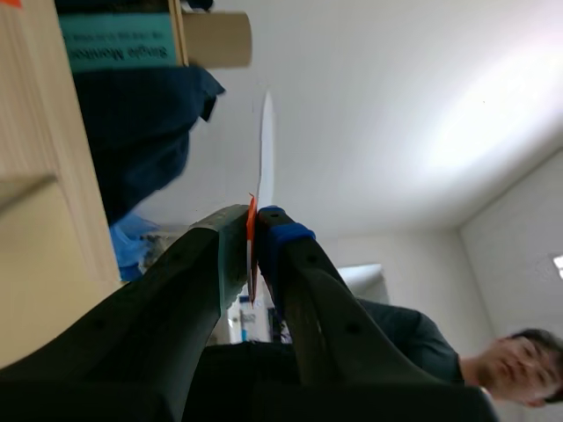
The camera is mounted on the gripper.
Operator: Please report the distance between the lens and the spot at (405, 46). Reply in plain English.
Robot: The estimated depth of the spot at (405, 46) from the camera is 105.2 cm.
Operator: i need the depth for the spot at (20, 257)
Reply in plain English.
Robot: The spot at (20, 257) appears at a camera distance of 26.7 cm.
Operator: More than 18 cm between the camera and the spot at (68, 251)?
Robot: yes
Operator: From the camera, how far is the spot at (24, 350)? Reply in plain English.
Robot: The spot at (24, 350) sits 26.1 cm from the camera.
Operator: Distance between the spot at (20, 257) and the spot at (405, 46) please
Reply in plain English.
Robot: The 3D distance between the spot at (20, 257) and the spot at (405, 46) comes to 111.1 cm.
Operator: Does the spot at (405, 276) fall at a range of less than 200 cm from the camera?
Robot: no
